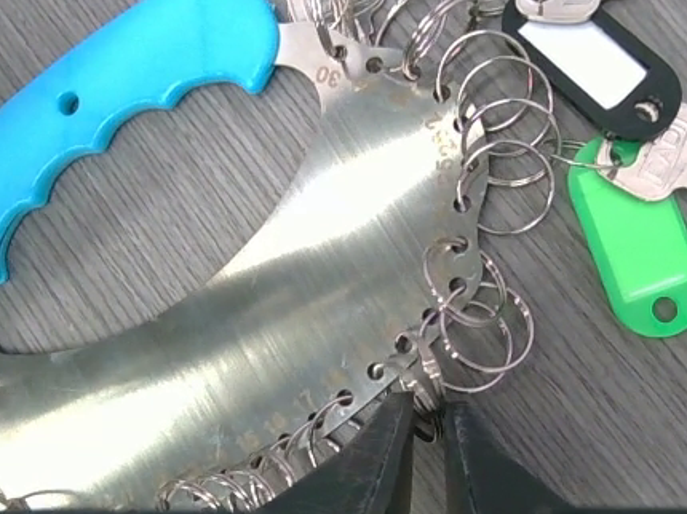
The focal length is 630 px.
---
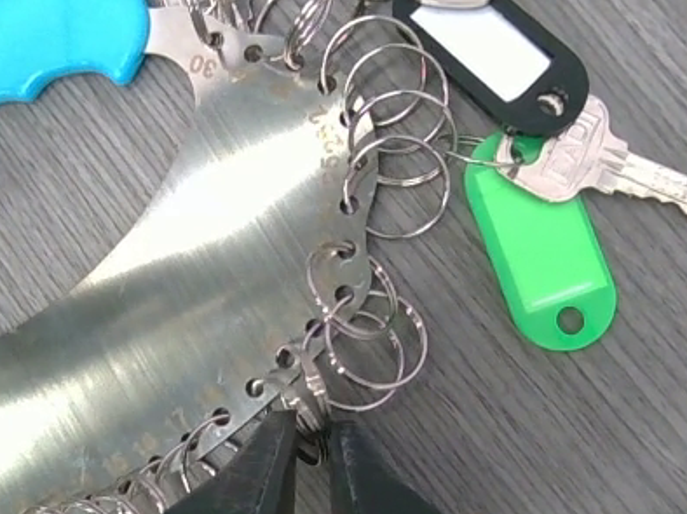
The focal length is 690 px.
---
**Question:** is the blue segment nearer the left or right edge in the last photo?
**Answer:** Left.

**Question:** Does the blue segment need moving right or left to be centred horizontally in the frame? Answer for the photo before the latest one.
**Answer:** Right.

